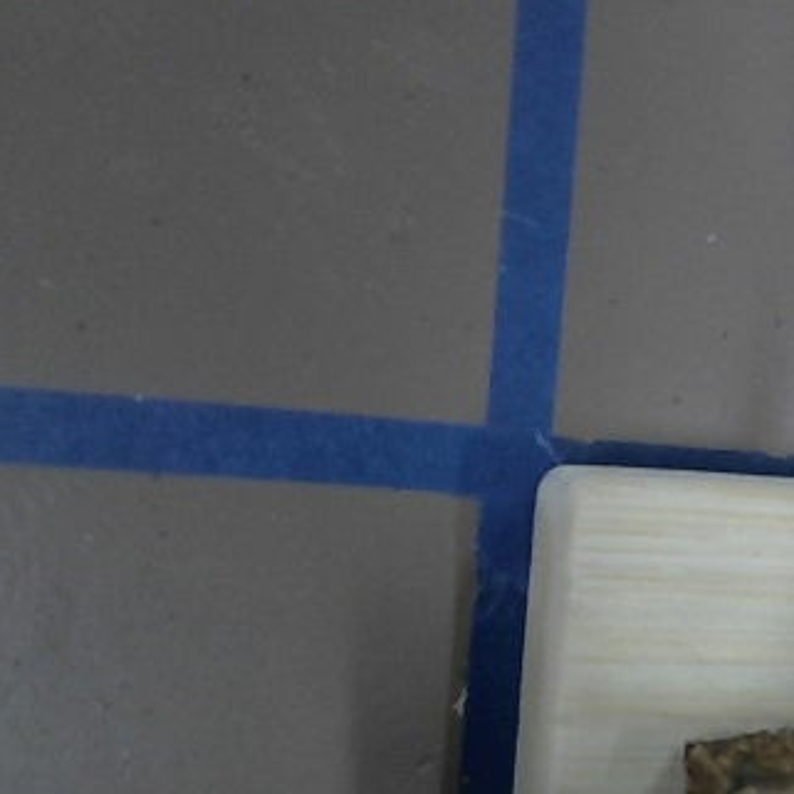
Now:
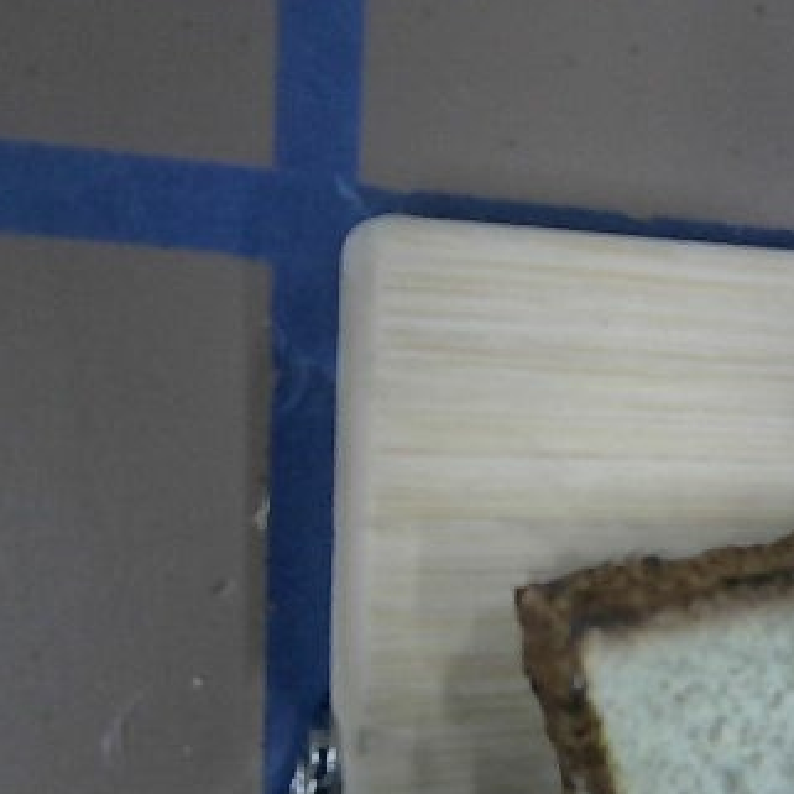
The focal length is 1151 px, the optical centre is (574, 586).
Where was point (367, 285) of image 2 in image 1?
[566, 527]
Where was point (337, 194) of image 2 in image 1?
[535, 444]
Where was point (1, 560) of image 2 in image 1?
[252, 741]
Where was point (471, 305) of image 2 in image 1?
[648, 542]
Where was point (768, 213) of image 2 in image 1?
out of view
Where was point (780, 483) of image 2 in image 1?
out of view
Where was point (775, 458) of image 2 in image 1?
out of view
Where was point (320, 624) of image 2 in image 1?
out of view
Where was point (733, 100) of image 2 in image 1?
out of view
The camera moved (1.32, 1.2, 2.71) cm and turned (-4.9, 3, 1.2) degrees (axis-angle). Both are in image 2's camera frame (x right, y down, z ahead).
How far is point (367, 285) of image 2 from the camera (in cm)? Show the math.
In image 1: (566, 527)
Lens distortion: small
Without the rotation = (566, 527) rotated by (4.9, -3, -1.2) degrees = (503, 428)
Shift in y = 428 - 285 = 143 px
Pixels from centre = 428 - 586 = -158 px
Depth = (focal length * move down - pixels from centre * move ahead) / shift = (1151 * 1.2 - (-158) * 2.71) / 143 = (1381.2 - (-428.18)) / 143 = 1809.38 / 143 = 12.7 cm
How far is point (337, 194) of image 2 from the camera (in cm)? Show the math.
In image 1: (535, 444)
Lens distortion: small
Without the rotation = (535, 444) rotated by (4.9, -3, -1.2) degrees = (469, 344)
Shift in y = 344 - 194 = 150 px
Pixels from centre = 344 - 586 = -242 px
Depth = (focal length * move down - pixels from centre * move ahead) / shift = (1151 * 1.2 - (-242) * 2.71) / 150 = (1381.2 - (-655.82)) / 150 = 2037.02 / 150 = 13.6 cm
